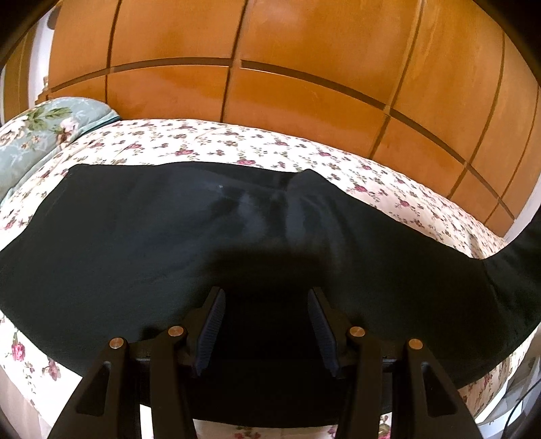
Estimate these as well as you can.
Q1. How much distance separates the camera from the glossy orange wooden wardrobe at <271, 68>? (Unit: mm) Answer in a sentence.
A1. Relative to the camera, the glossy orange wooden wardrobe at <271, 68> sits at a depth of 359 mm.

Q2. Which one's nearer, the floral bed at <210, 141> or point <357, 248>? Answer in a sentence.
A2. When the floral bed at <210, 141> and point <357, 248> are compared by distance to the camera, the closer is point <357, 248>.

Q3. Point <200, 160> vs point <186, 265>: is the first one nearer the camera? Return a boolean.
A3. False

